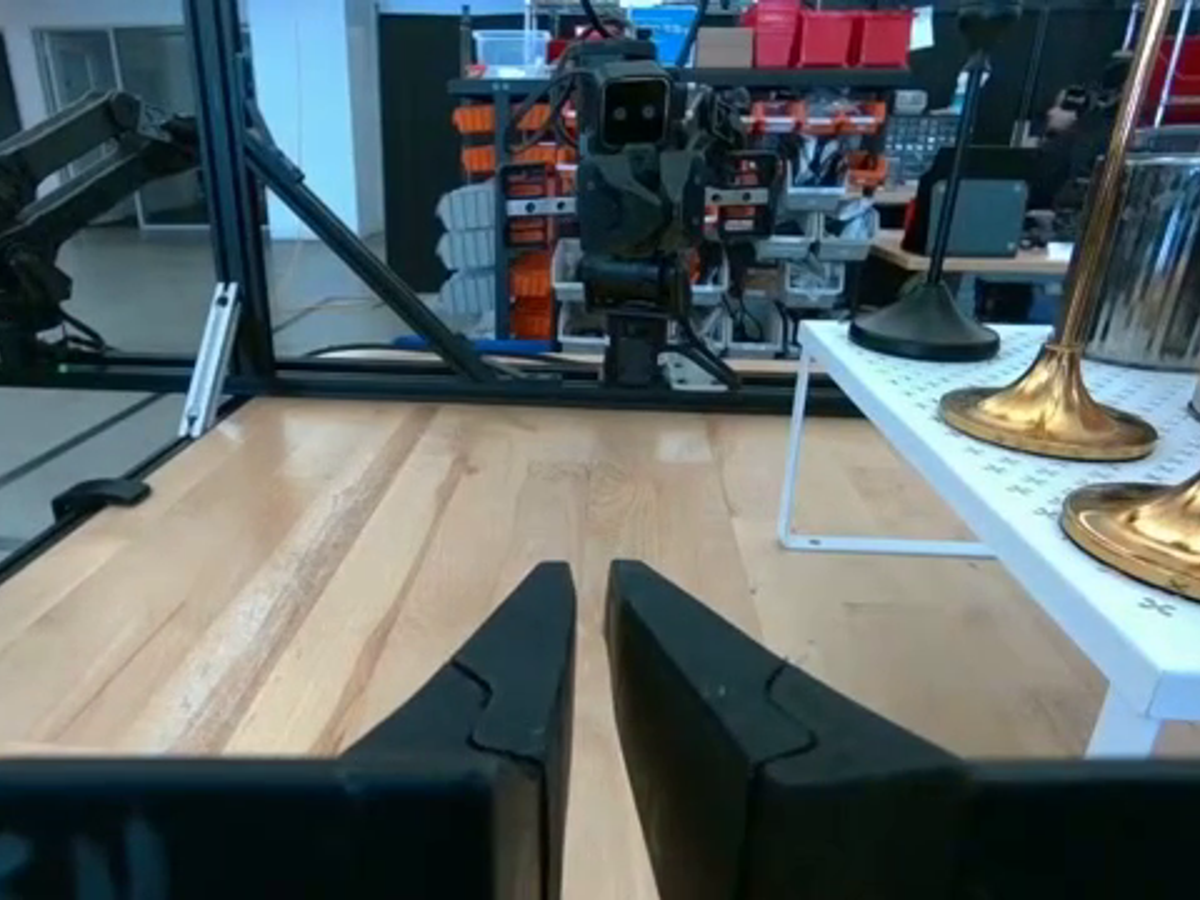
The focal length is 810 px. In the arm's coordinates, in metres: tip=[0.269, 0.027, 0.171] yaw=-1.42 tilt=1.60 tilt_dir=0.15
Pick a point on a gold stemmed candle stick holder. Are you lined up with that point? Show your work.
Gold stemmed candle stick holder: at (1041, 416)
Going straight down, the gripper lands: below the image
Gap right in the image ≈ 0.168 m
Gap up in the image ≈ 0.163 m
Image right, in the arm's axes = (cos(yaw), sin(yaw)) = (cos(-1.42), sin(-1.42)) = (0.150, -0.989)
Image up, in the arm's axes = (-sin(yaw), cos(yaw)) = (0.989, 0.150)
Move = gap right · image right + gap up · image up = 0.168 · (0.150, -0.989) + 0.163 · (0.989, 0.150) = (0.186, -0.142) m
Target = tip + move = (0.269, 0.027) + (0.186, -0.142) = (0.455, -0.115) m
Distance to move = √(0.186² + (-0.142)²) = 0.234 m
Lined up (within 0.02 m)? 0.234 ≥ 0.02, so no
